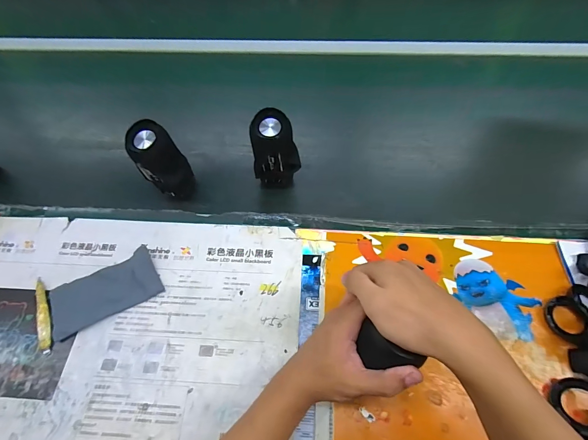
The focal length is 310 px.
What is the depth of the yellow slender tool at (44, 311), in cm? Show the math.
Edge pixels: (39, 278), (46, 352)
Real span parallel to the image plane ≈ 11.1 cm
Apparent span = sqrt((46 - 39)^2 + (352 - 278)^2) = 74 px
Depth = focal length * real span / apparent span = 310 * 11.1 / 74 = 46.5 cm
